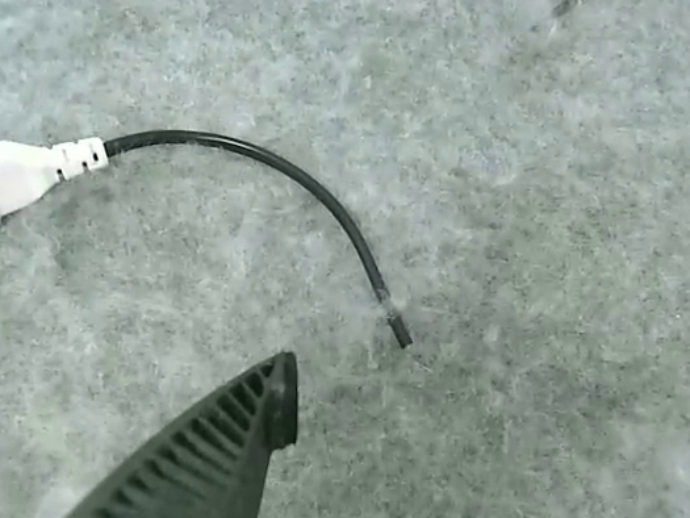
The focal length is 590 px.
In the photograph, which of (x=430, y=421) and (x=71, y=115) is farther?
(x=71, y=115)

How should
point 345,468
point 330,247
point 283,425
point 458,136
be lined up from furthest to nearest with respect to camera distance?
point 458,136
point 330,247
point 345,468
point 283,425

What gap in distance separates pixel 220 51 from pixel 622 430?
0.177 meters

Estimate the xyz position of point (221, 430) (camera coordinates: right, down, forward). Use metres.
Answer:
(-0.022, 0.031, 0.106)

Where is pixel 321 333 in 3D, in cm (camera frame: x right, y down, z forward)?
(-0.7, 2.2, 17.4)

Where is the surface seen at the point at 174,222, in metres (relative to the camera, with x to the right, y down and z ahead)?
(-0.052, -0.011, 0.182)

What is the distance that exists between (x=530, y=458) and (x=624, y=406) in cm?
3.4

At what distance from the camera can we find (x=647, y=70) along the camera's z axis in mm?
225

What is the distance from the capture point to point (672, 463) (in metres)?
0.171

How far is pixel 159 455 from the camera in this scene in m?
0.095

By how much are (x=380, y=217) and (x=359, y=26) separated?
0.076 m

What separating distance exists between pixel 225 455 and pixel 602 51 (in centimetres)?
20.6

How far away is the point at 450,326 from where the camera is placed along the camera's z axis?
0.587 ft

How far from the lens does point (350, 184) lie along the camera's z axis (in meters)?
0.193

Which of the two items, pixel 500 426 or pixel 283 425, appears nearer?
pixel 283 425

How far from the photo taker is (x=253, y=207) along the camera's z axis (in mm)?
187

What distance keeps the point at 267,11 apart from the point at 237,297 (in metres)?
0.108

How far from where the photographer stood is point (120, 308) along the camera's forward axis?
170 millimetres

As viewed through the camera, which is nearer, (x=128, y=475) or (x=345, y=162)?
(x=128, y=475)

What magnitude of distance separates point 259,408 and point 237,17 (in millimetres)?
154

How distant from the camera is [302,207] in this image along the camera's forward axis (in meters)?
0.189

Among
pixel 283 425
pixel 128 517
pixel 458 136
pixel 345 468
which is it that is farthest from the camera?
pixel 458 136

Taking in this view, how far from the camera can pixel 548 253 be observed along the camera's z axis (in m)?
0.192
